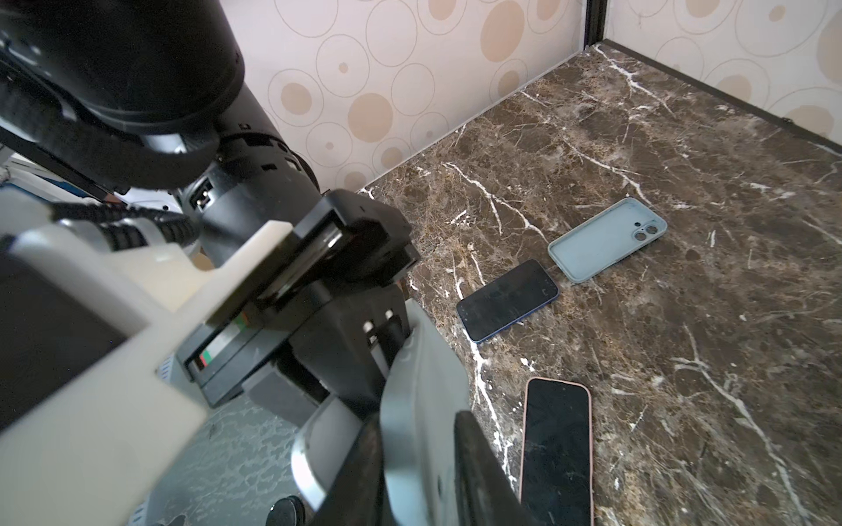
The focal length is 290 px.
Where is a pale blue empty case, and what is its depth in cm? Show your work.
Position in the image: (605, 239)
Endpoints: (558, 267), (652, 211)
Span in the image = sqrt((652 - 558)^2 + (267 - 211)^2) = 109 px
Physical span: about 15.8 cm
Depth = focal length * physical span / span in the image = 290 * 15.8 / 109 = 42.0 cm
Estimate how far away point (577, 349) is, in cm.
39.1
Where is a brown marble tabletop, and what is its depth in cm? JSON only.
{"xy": [683, 319], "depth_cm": 36.5}
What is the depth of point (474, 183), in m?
0.59
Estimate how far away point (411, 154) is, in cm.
77.1
